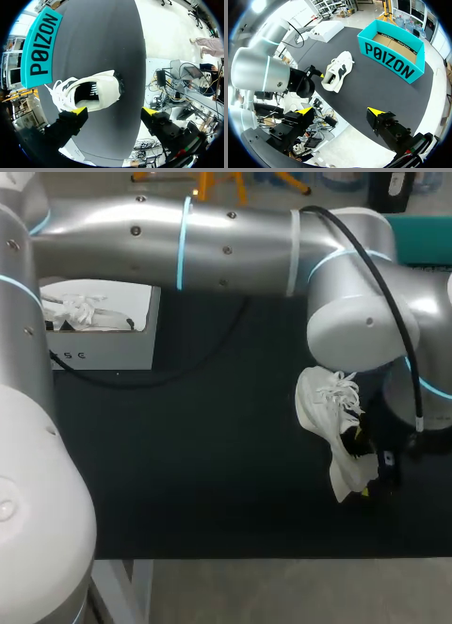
Question: Farther one, pixel [152, 52] or the shoe at pixel [92, 91]? Answer in a sentence.
Answer: Looking at pixel [152, 52] and the shoe at pixel [92, 91], the one further back is pixel [152, 52].

Question: Give the 3D distance separating the shoe at pixel [92, 91] and pixel [91, 29]. I need it in mm. Answer in a sentence.
Answer: As the crow flies, the shoe at pixel [92, 91] to pixel [91, 29] is 220 millimeters.

Question: Camera distance of pixel [172, 49]? I need it in mm. Tell me briefly.
Answer: The distance between the lens and pixel [172, 49] is 756 millimeters.

Question: Tell which is farther away: pixel [105, 86] or pixel [118, 41]. Answer in a sentence.
Answer: Comparing pixel [105, 86] with pixel [118, 41], the object at greater depth is pixel [118, 41].

Question: So how much further back is pixel [172, 112] than pixel [62, 36], then? I need it in mm. Answer in a sentence.
Answer: The depth of pixel [172, 112] minus the depth of pixel [62, 36] comes out to 375 millimeters.

Question: What depth would a depth sensor at the camera report for pixel [91, 29]? I need it in mm. Tell me briefly.
Answer: The camera sees pixel [91, 29] at a depth of 209 millimeters.

Question: I want to know how far pixel [172, 112] is from pixel [152, 52]. I need it in mm. Tell me briefly.
Answer: As the crow flies, pixel [172, 112] to pixel [152, 52] is 816 millimeters.

